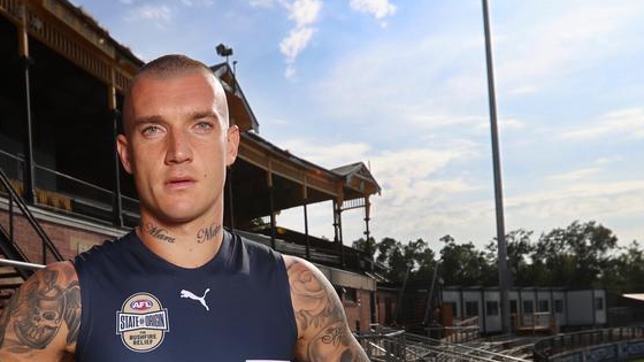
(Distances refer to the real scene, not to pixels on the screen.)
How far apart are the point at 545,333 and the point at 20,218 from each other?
36672 millimetres

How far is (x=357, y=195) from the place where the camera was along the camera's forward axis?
107ft

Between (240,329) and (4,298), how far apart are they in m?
9.01

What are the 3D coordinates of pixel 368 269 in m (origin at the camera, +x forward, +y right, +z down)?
(34.91, 2.19, 4.68)

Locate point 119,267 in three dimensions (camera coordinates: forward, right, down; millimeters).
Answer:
(1483, -483, 203)

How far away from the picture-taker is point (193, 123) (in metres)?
1.55

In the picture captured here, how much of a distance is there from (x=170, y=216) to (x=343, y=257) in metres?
28.0

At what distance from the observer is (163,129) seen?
5.01ft

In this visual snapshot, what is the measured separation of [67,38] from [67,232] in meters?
4.23

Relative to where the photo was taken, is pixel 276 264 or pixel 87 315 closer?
pixel 87 315

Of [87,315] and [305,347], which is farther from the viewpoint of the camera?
[305,347]

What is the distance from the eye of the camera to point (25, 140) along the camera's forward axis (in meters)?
11.8

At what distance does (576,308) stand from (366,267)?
24.9 meters

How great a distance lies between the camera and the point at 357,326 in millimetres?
25897

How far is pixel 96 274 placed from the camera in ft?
4.73

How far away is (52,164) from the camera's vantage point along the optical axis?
57.9ft

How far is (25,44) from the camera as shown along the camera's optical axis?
38.8ft

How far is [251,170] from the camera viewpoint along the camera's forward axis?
23.5 m

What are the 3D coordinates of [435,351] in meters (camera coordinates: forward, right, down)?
(20.00, 3.20, 5.08)

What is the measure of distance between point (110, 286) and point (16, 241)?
10.5m
